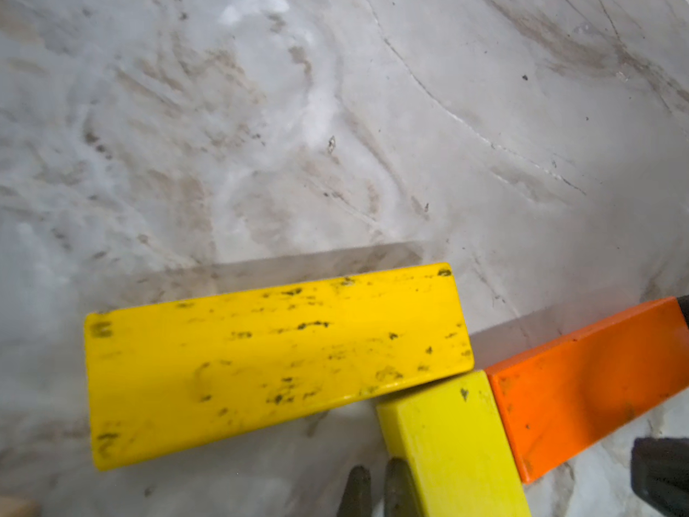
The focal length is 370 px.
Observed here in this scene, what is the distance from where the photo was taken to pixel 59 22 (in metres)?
0.107

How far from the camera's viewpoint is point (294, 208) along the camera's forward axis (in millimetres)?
111

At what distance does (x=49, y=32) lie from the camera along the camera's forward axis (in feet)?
0.345

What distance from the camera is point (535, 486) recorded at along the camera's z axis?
0.354 ft

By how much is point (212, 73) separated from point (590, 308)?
0.150 meters

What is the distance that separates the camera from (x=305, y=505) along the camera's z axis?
0.294 feet

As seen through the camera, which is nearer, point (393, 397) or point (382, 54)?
point (393, 397)

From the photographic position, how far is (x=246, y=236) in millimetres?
104

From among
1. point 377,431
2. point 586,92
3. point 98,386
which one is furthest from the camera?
point 586,92

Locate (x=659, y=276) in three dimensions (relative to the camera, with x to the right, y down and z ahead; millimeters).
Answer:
(134, 7, 149)

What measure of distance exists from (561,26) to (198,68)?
0.546 ft

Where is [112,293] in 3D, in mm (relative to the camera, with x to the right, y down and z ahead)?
(-55, 8, 92)

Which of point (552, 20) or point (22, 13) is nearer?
point (22, 13)

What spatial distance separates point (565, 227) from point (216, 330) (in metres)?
0.131

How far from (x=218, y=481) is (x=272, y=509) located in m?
0.014

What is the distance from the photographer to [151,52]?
0.366 feet

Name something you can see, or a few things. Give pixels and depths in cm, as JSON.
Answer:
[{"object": "pale yellow block", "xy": [459, 481], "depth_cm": 8.6}, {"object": "scuffed yellow block", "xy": [272, 361], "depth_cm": 8.3}]

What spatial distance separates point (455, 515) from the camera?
0.083 meters
